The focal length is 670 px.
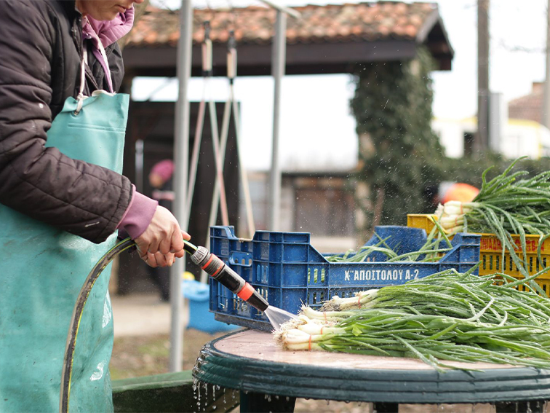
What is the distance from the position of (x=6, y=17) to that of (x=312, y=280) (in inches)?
46.4

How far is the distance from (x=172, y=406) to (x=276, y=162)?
377 cm

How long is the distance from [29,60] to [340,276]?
1.17m

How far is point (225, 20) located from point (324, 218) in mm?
14896

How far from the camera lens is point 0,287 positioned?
5.45 feet

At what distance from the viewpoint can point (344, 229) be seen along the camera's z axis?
21.1 m

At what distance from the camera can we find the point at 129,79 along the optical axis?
1056cm

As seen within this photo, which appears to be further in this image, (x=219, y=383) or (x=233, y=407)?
(x=233, y=407)

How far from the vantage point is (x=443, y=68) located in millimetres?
13820

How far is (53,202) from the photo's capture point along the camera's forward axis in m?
1.58

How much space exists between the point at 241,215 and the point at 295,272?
14.8 meters

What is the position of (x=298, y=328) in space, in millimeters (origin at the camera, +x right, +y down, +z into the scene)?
(65, 335, 1836)

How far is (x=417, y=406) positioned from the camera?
16.6ft

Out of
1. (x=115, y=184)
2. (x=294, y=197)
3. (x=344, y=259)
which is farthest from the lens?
(x=294, y=197)

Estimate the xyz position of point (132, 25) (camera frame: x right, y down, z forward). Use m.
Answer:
(-0.45, -0.58, 2.13)

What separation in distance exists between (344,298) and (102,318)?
2.48 ft

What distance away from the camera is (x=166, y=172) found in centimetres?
941

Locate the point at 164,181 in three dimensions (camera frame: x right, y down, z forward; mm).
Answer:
(-1560, -348, 9422)

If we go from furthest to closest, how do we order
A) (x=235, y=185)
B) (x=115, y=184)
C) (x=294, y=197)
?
(x=294, y=197)
(x=235, y=185)
(x=115, y=184)

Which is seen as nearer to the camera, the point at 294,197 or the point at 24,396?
the point at 24,396

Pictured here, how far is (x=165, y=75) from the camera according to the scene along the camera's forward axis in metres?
11.0

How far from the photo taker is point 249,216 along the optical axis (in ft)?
21.4

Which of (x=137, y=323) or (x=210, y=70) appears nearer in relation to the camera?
(x=210, y=70)
